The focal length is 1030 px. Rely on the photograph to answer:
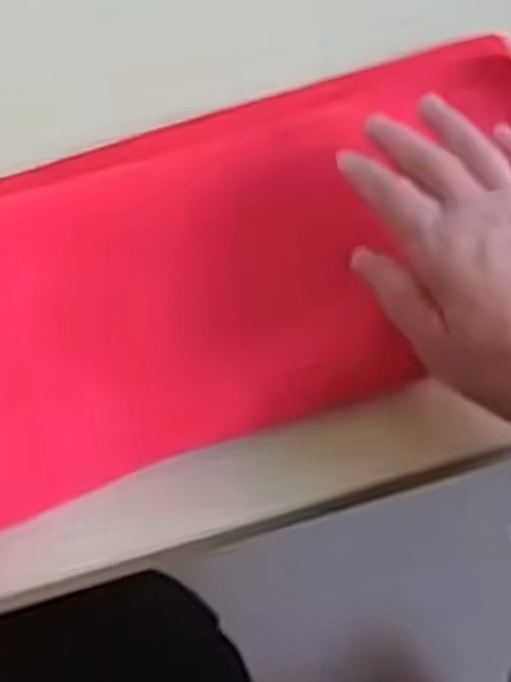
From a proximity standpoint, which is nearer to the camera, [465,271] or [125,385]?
[465,271]

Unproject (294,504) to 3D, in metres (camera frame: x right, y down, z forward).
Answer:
(0.018, 0.069, 0.454)

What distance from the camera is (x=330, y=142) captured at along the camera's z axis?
1.525 feet

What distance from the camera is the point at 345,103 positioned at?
477 mm

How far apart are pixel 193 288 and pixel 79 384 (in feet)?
0.204

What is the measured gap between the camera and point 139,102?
0.776 metres

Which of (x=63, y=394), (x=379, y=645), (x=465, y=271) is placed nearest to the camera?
(x=465, y=271)

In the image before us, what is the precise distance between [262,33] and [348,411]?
414mm

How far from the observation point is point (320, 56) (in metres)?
0.755

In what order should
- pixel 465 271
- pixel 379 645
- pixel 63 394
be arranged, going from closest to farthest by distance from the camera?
pixel 465 271 → pixel 63 394 → pixel 379 645

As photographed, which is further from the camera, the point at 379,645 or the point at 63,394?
the point at 379,645

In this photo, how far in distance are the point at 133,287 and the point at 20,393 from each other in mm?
64

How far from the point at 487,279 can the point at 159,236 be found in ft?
0.525

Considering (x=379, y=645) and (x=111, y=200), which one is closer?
(x=111, y=200)

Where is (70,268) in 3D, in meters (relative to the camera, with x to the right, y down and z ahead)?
(-0.081, -0.033, 0.465)

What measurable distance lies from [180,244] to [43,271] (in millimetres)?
60

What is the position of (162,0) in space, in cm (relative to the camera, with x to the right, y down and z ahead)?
(-7.3, -26.3, 78.1)

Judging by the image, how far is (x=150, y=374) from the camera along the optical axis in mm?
449

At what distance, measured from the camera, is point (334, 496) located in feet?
1.485

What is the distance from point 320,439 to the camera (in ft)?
1.490

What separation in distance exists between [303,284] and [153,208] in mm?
79

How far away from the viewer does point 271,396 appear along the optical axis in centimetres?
44.3

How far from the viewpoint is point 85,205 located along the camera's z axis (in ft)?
1.549
